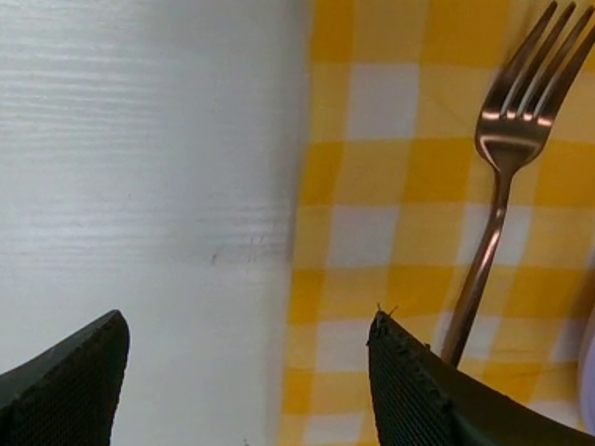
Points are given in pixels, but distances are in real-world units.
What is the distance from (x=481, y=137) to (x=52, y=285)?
0.565 feet

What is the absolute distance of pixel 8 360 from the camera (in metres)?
0.255

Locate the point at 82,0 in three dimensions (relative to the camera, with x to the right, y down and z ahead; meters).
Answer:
(-0.068, -0.070, 0.194)

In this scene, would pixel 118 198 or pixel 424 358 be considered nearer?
pixel 424 358

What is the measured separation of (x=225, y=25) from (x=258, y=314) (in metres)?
0.114

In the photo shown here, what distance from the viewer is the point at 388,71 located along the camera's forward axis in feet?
0.681

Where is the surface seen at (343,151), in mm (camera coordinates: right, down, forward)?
(16, -24, 216)

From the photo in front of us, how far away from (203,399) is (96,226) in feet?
0.312

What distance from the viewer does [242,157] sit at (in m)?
0.223

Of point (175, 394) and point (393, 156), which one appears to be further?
point (175, 394)

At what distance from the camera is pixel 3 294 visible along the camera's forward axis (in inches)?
9.45

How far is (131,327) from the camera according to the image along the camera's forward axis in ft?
0.827

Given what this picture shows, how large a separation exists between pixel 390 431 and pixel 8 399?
0.236 ft

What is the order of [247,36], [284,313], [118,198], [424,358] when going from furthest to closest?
1. [284,313]
2. [118,198]
3. [247,36]
4. [424,358]

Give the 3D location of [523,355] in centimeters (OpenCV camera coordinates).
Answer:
(9.7, 5.7, 26.7)

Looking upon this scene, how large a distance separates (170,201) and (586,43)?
15.2 cm

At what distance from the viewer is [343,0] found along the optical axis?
0.197m

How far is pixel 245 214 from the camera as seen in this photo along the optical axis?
0.233 m

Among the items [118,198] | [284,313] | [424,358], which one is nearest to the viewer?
[424,358]

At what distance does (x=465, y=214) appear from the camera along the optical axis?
0.769 feet

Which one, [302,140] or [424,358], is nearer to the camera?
[424,358]

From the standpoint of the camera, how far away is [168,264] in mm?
240

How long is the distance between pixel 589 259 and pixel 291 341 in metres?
0.122
